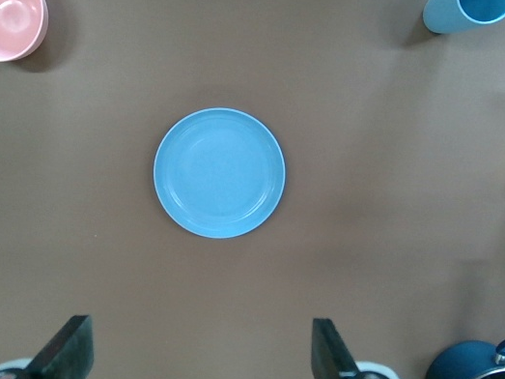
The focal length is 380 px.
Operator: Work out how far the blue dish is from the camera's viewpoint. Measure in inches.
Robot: 23.0 in
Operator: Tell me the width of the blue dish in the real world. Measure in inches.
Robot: 8.0 in
